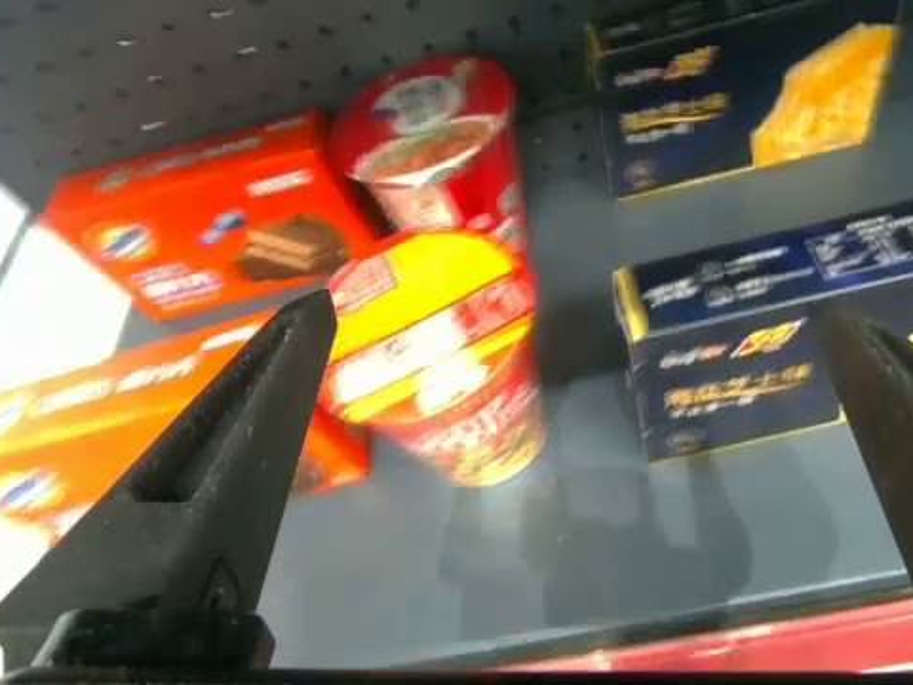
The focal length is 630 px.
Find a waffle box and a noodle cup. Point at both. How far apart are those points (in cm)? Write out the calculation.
Waffle box: at (215, 221), depth ≈ 37.9 cm
Noodle cup: at (423, 134), depth ≈ 32.4 cm
Difference in the image plane ≈ 13.9 cm
Depth difference = 37.9 - 32.4 = 5.5 cm
Straight-line distance = √(difference in the image plane² + depth difference²) = √(13.9² + 5.5²) = 14.9 cm
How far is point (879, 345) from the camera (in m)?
0.11
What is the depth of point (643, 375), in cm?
24.2
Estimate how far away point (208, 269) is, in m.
0.41
